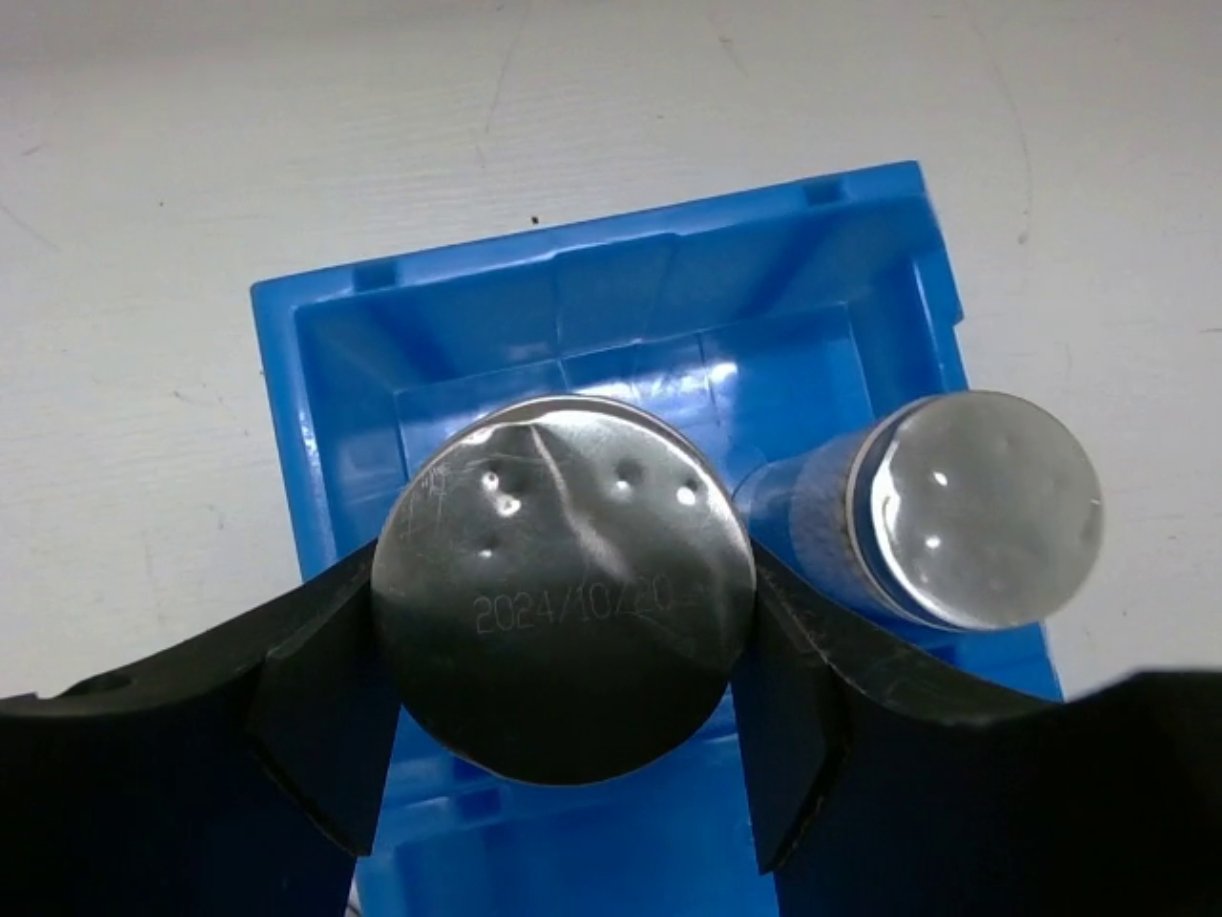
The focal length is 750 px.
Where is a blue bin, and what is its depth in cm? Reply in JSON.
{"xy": [770, 319], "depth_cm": 33.0}
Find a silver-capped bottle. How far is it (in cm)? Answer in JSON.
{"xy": [566, 568], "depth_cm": 11.2}
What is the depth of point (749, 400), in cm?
32.9
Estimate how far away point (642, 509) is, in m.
0.11
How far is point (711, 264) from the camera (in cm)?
24.9
